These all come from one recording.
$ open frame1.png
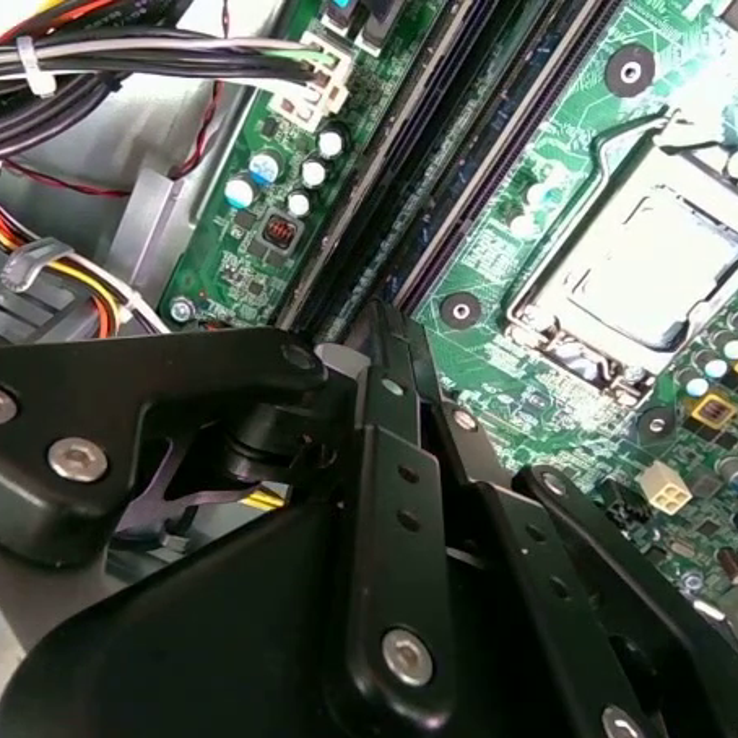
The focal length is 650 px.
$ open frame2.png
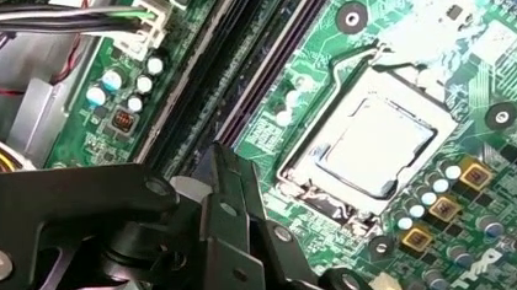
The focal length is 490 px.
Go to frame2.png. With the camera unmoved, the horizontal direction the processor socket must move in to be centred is left.
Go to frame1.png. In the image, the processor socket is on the right.
